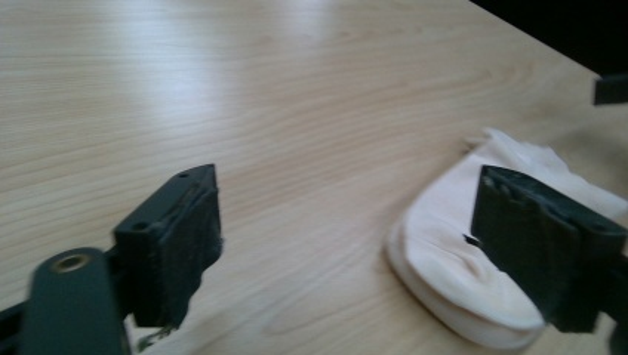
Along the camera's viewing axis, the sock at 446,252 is 0.158 metres out.
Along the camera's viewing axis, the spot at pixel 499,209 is 0.086 metres out.
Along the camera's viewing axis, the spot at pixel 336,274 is 0.151 metres out.
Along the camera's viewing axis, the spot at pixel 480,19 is 0.492 metres out.
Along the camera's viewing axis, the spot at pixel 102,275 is 0.058 metres out.
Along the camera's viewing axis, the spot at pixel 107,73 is 0.208 metres out.
